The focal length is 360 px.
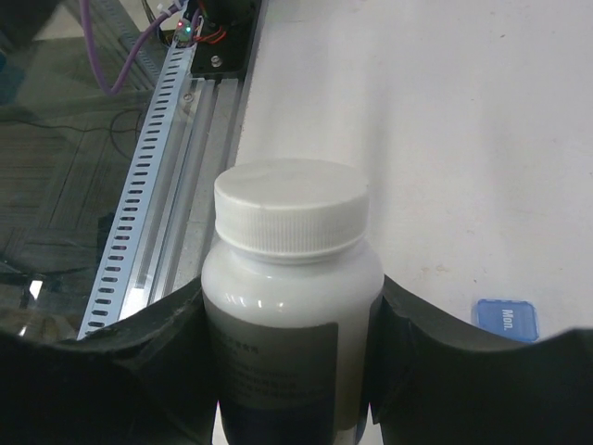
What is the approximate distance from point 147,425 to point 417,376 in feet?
0.17

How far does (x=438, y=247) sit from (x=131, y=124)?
1205 mm

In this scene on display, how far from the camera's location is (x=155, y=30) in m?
0.48

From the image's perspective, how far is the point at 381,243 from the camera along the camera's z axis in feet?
1.05

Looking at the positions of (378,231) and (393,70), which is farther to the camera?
(393,70)

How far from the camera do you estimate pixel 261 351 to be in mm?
85

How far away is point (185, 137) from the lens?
1.339 ft

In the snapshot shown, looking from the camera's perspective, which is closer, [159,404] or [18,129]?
[159,404]

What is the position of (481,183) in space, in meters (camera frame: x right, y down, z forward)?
(0.165, -0.038, 0.323)

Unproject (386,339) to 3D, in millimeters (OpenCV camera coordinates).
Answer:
(22, 29, 91)

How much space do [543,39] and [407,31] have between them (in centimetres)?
13.7

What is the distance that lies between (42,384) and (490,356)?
0.184 feet

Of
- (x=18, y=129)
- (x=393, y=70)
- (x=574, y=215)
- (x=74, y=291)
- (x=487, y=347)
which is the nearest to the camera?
(x=487, y=347)

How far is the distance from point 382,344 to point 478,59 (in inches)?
15.05

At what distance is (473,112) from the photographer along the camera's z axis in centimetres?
35.0

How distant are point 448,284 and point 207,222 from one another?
231 millimetres

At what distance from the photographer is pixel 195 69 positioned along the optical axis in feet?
1.43

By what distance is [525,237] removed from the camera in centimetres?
29.9

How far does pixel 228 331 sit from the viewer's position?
87 mm

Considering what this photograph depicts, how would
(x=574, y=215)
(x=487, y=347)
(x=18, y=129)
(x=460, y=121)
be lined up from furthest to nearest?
(x=18, y=129)
(x=460, y=121)
(x=574, y=215)
(x=487, y=347)

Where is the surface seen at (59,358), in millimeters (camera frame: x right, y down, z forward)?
(-29, 16, 44)

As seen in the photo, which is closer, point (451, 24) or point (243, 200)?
point (243, 200)

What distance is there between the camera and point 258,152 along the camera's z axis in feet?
1.24
